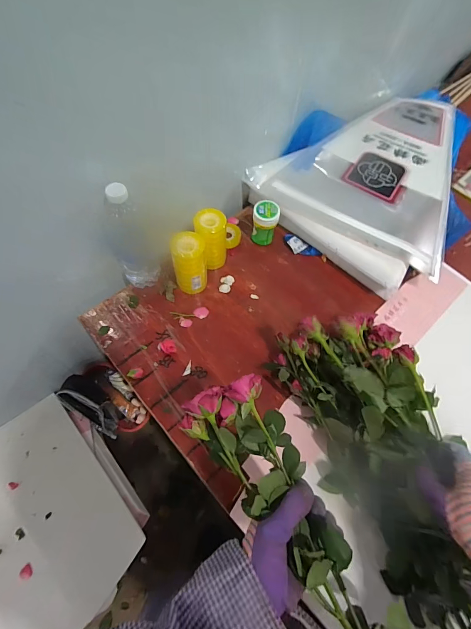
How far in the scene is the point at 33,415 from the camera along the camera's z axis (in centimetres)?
80.0

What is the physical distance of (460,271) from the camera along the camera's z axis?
74.6cm

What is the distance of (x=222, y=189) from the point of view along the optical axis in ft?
2.353

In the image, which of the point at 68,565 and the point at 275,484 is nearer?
the point at 275,484

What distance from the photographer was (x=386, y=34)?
2.575ft

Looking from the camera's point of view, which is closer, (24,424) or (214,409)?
(214,409)

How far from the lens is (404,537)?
466 mm

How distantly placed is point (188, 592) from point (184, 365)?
0.338 m

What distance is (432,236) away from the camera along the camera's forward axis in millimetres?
686

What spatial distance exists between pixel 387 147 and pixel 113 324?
2.473 ft

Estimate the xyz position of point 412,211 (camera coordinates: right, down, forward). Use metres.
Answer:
(0.387, -0.226, 0.722)

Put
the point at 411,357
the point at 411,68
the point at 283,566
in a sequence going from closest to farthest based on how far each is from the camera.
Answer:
the point at 283,566 < the point at 411,357 < the point at 411,68

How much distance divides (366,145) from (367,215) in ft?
0.672

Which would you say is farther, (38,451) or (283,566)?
(38,451)

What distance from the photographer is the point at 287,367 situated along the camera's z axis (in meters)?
0.578

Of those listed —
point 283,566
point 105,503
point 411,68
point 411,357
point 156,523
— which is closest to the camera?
point 283,566

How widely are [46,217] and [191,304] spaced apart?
0.944ft

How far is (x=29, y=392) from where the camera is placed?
76.6cm

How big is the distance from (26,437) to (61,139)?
673 millimetres

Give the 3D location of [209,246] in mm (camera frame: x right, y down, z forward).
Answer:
(-52, -134, 654)

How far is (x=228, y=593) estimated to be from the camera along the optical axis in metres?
0.305

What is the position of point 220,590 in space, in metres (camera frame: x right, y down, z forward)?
(-0.014, 0.257, 0.309)

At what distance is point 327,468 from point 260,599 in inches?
10.54
